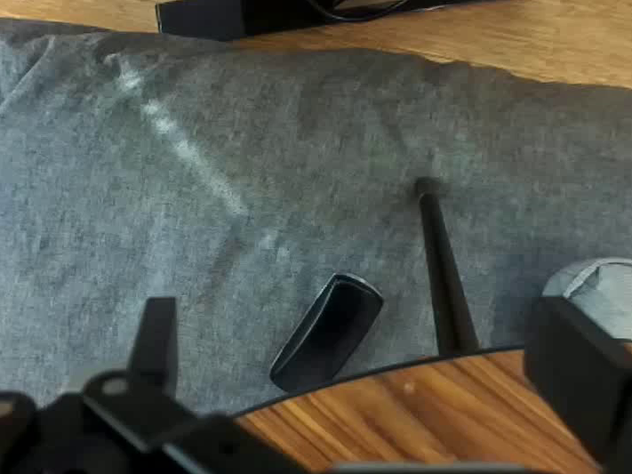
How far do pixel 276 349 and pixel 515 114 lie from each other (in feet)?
1.258

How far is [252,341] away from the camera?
0.723m

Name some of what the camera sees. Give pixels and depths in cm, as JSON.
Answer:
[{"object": "bed", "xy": [84, 220], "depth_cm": 70.6}]

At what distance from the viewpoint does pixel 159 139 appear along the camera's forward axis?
2.335 feet

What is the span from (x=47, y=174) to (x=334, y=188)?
32.1 cm

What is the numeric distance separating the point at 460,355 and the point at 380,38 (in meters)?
0.986

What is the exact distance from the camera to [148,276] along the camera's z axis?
713mm

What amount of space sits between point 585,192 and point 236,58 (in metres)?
0.419

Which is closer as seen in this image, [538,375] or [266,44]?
[538,375]

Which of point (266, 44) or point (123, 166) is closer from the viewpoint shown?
point (123, 166)

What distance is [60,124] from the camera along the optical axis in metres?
0.710

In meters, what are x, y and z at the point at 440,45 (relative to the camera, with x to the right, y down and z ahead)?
(0.210, -0.330, 1.174)

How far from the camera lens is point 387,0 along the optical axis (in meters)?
0.900

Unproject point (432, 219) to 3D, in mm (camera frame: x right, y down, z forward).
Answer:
(110, -17, 647)

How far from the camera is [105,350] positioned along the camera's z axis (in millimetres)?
742

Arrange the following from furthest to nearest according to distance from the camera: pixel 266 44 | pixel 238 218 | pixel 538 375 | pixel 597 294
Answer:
pixel 266 44 → pixel 238 218 → pixel 597 294 → pixel 538 375

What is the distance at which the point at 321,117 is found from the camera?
74.3cm

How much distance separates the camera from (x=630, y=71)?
119.8cm
